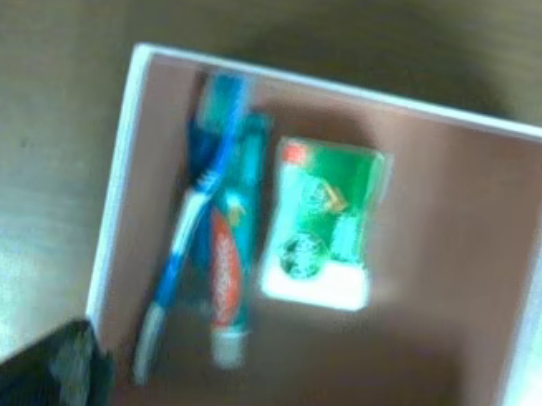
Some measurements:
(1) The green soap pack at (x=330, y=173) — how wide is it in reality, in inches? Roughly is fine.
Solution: roughly 2 inches
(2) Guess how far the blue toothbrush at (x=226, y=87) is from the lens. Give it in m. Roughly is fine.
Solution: That's 0.30 metres.
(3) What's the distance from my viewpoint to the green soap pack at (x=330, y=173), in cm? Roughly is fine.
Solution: Close to 29 centimetres.
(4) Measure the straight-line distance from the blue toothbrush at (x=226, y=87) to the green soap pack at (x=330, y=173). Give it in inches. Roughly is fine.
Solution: Close to 3 inches.
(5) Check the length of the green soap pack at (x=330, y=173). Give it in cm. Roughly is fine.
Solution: That's around 9 centimetres.
